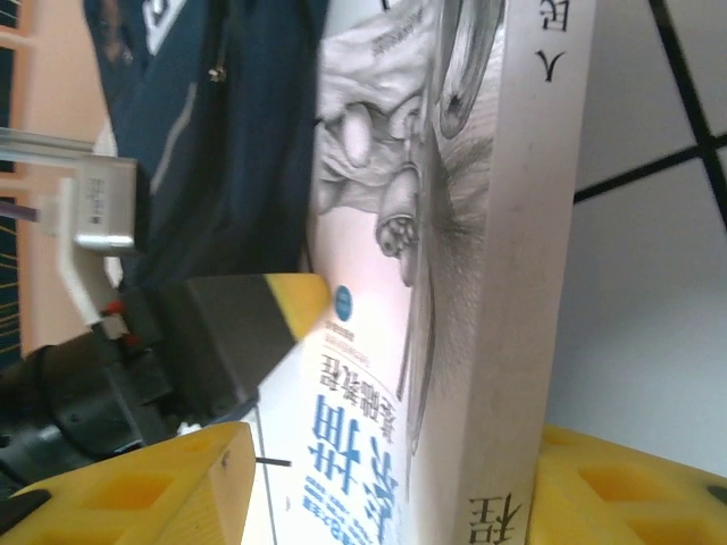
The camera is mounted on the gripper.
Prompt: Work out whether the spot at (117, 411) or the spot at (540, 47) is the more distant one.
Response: The spot at (117, 411) sits farther back.

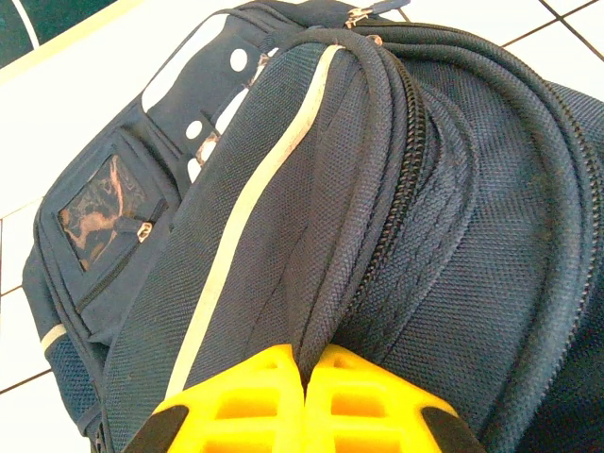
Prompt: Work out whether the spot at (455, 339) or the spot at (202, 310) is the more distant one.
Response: The spot at (202, 310) sits farther back.

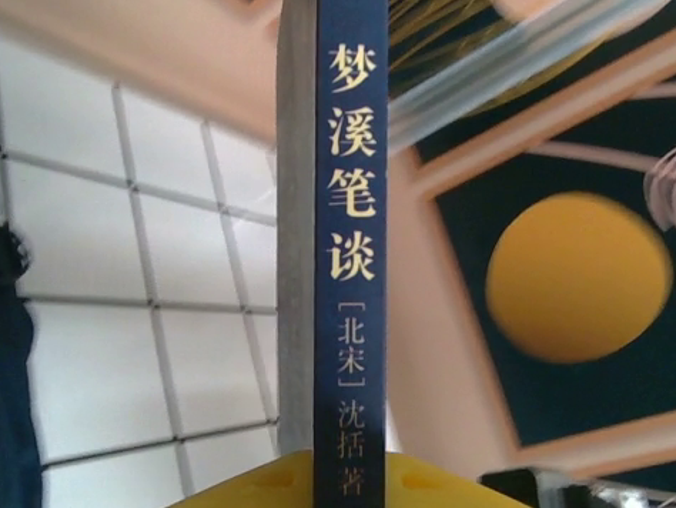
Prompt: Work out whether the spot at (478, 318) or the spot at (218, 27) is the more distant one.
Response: The spot at (478, 318) sits farther back.

